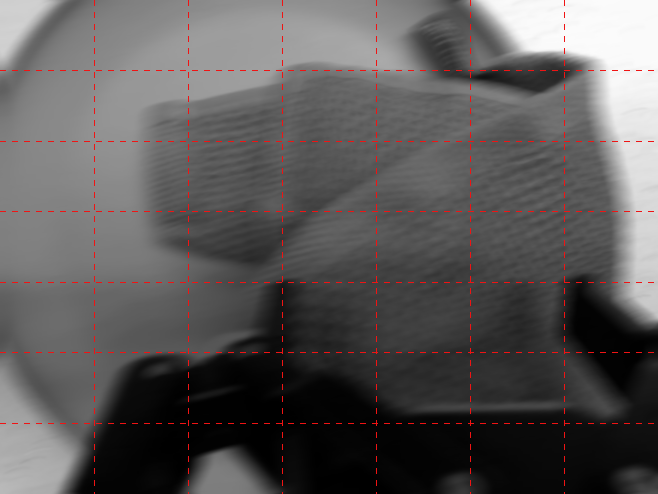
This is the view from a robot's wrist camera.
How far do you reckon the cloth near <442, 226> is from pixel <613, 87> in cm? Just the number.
13.0
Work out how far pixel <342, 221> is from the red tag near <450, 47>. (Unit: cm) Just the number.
9.8
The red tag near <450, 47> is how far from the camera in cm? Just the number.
20.9
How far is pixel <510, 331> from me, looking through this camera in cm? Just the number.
16.4
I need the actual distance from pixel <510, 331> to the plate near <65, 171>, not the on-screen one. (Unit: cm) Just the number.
20.1
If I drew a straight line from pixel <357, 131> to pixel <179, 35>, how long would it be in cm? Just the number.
9.4
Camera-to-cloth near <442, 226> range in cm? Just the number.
16.0
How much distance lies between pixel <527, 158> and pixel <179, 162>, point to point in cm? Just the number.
14.2
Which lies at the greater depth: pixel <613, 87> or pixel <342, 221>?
pixel <613, 87>
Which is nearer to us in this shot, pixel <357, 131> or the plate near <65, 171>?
pixel <357, 131>
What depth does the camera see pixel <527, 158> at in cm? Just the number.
16.1
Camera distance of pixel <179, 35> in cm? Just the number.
22.0
